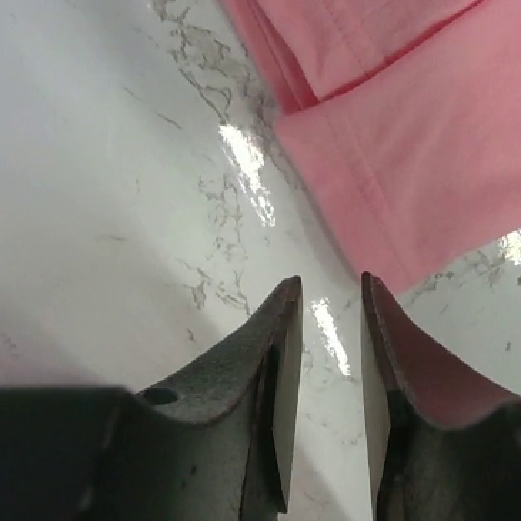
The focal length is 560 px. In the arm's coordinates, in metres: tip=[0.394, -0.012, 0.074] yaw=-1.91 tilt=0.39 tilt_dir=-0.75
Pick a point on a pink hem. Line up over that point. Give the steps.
Pink hem: pixel (513, 57)
Spot straight below the gripper: (303, 188)
Error right in the picture: about 0.075 m
Error up in the picture: about 0.042 m
Picture right, in the arm's axes = (cos(yaw), sin(yaw)) = (cos(-1.91), sin(-1.91)) = (-0.333, -0.943)
Picture up, in the arm's axes = (-sin(yaw), cos(yaw)) = (0.943, -0.333)
Move = error right * picture right + error up * picture up = 0.075 * (-0.333, -0.943) + 0.042 * (0.943, -0.333) = (0.015, -0.085) m
Goal = tip + move = (0.394, -0.012) + (0.015, -0.085) = (0.409, -0.097) m
Length of the move = sqrt(0.015^2 + (-0.085)^2) = 0.086 m
Already lined up (within 0.02 m)? 0.086 >= 0.02, so no
